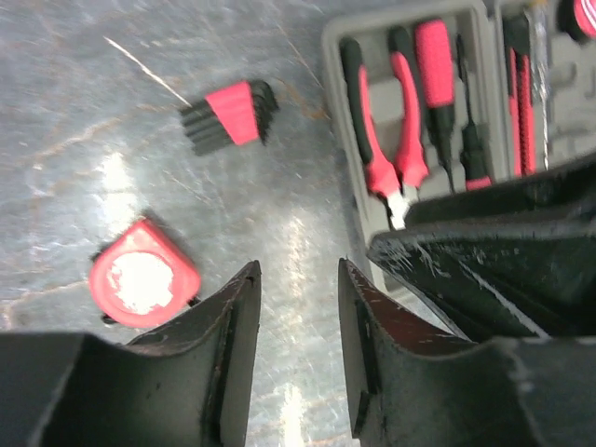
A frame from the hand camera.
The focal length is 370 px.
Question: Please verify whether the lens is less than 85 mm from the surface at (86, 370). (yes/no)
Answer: Yes

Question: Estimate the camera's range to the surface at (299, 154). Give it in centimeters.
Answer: 26.0 cm

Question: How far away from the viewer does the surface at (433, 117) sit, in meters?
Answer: 0.264 m

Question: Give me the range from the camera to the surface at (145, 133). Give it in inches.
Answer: 9.1 in

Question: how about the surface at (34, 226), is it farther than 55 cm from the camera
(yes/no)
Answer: No

